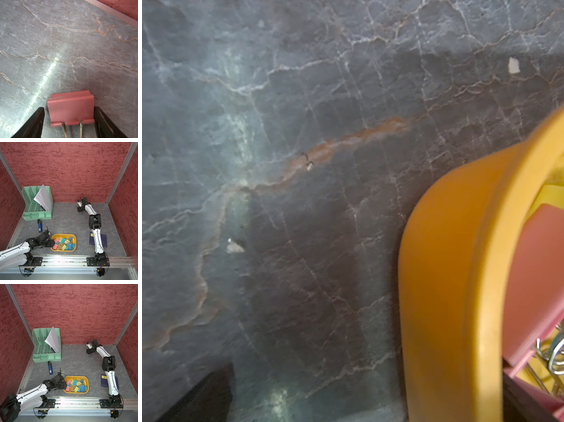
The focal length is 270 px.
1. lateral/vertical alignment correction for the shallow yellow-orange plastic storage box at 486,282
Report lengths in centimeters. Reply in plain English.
The alignment correction needed for the shallow yellow-orange plastic storage box at 486,282 in the gripper's own frame is 2.5 centimeters to the right and 5.6 centimeters up.
